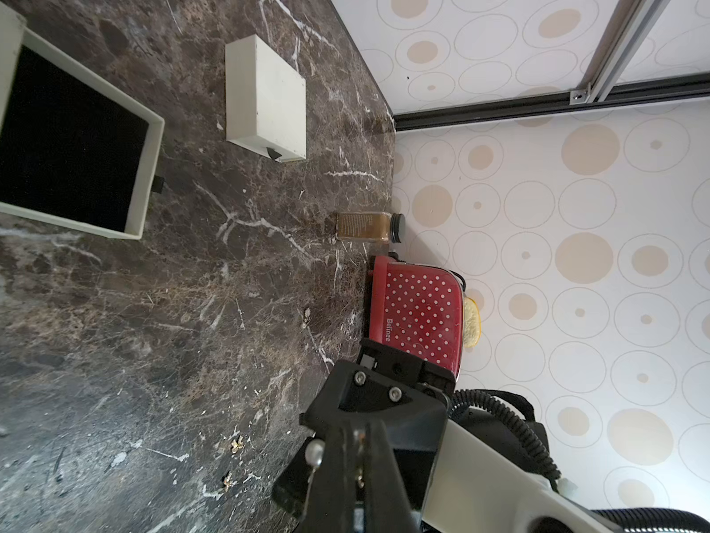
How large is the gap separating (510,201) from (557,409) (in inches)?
18.08

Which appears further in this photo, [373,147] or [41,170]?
[373,147]

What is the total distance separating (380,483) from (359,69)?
60.4 centimetres

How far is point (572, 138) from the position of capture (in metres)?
0.68

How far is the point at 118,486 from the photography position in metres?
0.20

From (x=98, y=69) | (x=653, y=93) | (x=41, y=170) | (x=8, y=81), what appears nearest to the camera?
(x=8, y=81)

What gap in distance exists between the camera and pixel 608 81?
0.57 m

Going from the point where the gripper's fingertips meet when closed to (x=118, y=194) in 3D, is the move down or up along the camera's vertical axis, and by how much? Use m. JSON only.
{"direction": "up", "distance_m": 0.091}

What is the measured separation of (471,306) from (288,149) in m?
0.49

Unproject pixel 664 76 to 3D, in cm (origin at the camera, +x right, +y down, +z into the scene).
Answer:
(61.7, -35.4, 59.3)

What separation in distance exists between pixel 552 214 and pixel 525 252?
9.8 centimetres

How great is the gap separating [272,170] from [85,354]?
22.7 centimetres

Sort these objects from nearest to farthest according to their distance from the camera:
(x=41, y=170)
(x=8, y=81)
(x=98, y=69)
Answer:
1. (x=8, y=81)
2. (x=41, y=170)
3. (x=98, y=69)

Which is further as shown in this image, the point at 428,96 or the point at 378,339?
the point at 428,96

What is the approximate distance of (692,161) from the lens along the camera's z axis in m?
0.60

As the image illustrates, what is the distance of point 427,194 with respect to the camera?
0.80 meters

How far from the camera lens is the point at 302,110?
319mm

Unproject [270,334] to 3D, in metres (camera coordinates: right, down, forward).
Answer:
(-0.099, 0.075, 0.349)

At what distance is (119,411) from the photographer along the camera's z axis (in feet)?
0.67

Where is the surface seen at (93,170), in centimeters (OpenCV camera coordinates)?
(-14.7, -5.1, 16.8)

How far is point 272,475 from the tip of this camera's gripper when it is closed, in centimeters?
34.8

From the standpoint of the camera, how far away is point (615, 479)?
0.63 metres

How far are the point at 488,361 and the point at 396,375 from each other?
0.65 metres

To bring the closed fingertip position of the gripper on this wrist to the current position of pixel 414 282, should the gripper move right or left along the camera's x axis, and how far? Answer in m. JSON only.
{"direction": "right", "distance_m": 0.118}

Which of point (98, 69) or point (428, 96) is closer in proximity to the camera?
point (98, 69)

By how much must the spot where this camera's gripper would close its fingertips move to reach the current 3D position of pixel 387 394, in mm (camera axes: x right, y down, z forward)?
(17, 13, 64)

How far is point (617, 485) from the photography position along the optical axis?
631mm
